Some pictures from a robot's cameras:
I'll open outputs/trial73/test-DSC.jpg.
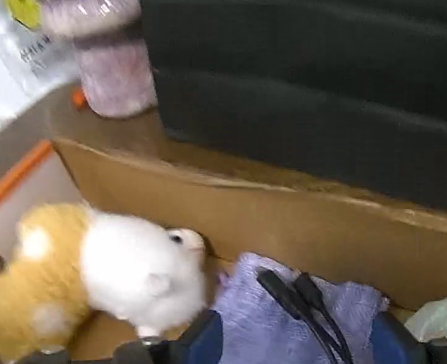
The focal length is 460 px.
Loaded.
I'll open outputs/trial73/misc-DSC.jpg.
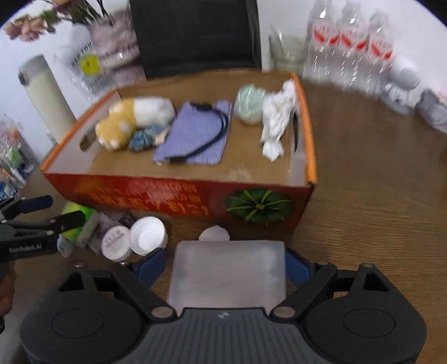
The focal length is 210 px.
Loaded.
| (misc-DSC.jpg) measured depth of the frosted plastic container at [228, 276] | 11.8 cm |
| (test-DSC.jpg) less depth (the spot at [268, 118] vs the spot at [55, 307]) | the spot at [55, 307] |
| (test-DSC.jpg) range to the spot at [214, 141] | 36.9 cm |
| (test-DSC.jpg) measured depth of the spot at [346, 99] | 27.9 cm |
